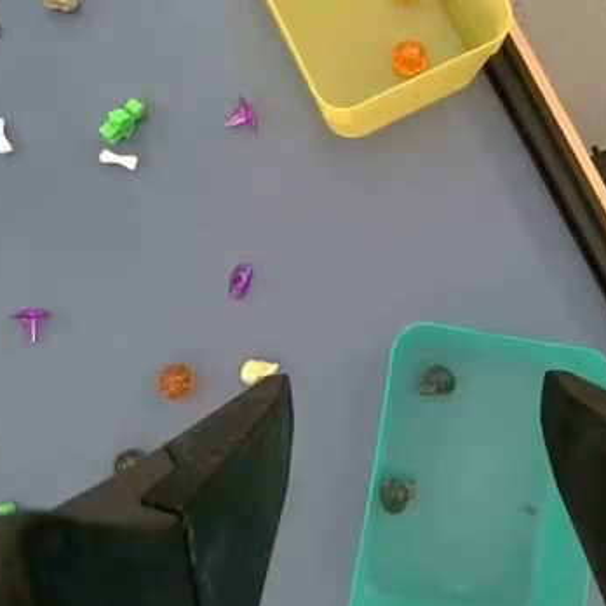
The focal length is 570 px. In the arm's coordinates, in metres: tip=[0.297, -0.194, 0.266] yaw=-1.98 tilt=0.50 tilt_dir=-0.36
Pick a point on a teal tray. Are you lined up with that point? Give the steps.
Teal tray: at (471, 559)
Where the gripper would land: (387, 399)
Error right in the picture ≈ 0.054 m
Error up in the picture ≈ -0.104 m
Picture right, in the arm's axes = (cos(yaw), sin(yaw)) = (cos(-1.98), sin(-1.98)) = (-0.398, -0.917)
Picture up, in the arm's axes = (-sin(yaw), cos(yaw)) = (0.917, -0.398)
Move = error right × picture right + error up × picture up = 0.054 × (-0.398, -0.917) + (-0.104) × (0.917, -0.398) = (-0.117, -0.008) m
Goal = tip + move = (0.297, -0.194) + (-0.117, -0.008) = (0.180, -0.202) m
Length of the move = √((-0.117)² + (-0.008)²) = 0.117 m
Lined up (within 0.02 m)? 0.117 ≥ 0.02, so no
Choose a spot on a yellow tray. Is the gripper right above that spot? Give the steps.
Yellow tray: at (342, 33)
Where the gripper would land: (387, 399)
Error right in the picture ≈ -0.031 m
Error up in the picture ≈ 0.254 m
Picture right, in the arm's axes = (cos(yaw), sin(yaw)) = (cos(-1.98), sin(-1.98)) = (-0.398, -0.917)
Picture up, in the arm's axes = (-sin(yaw), cos(yaw)) = (0.917, -0.398)
Move = error right × picture right + error up × picture up = -0.031 × (-0.398, -0.917) + 0.254 × (0.917, -0.398) = (0.245, -0.073) m
Goal = tip + move = (0.297, -0.194) + (0.245, -0.073) = (0.542, -0.267) m
Length of the move = √(0.245² + (-0.073)²) = 0.256 m
Lined up (within 0.02 m)? 0.256 ≥ 0.02, so no
